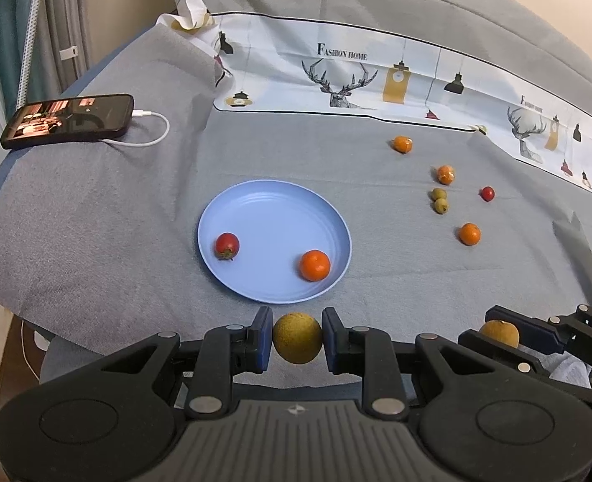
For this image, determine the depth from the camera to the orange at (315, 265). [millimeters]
373 mm
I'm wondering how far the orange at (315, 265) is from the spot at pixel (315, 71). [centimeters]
52.6 cm
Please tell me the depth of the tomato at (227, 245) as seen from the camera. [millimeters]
371 mm
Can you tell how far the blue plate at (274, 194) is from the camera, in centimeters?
45.6 cm
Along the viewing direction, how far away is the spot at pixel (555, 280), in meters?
0.461 m
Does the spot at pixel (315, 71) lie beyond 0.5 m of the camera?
Yes
